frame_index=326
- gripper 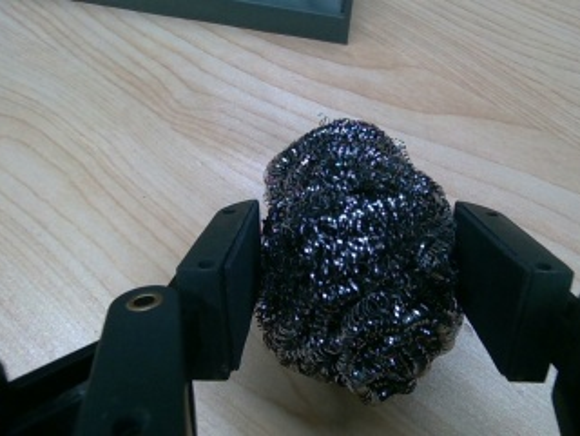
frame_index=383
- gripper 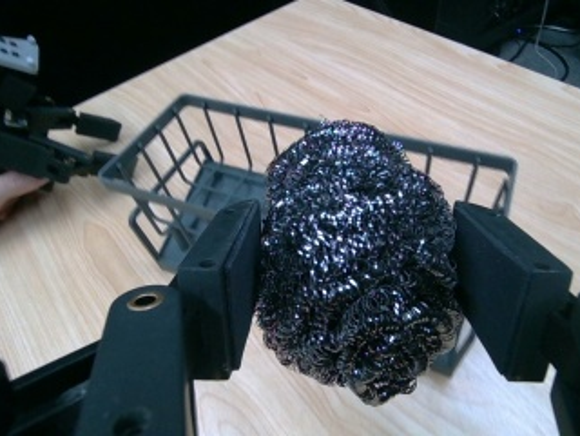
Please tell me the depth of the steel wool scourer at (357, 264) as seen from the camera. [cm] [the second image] 8.2
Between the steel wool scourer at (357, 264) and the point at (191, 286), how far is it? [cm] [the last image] 3.3
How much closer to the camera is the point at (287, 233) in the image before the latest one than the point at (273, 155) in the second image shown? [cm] 31.0
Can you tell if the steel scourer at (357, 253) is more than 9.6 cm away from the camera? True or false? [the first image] false
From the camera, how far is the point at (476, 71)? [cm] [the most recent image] 43.1
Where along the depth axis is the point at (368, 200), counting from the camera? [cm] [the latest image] 8.8
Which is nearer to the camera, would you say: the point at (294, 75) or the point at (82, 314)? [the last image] point at (82, 314)
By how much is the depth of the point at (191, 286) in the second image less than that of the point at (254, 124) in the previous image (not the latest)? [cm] 8.1
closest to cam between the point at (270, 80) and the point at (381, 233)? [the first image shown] point at (381, 233)
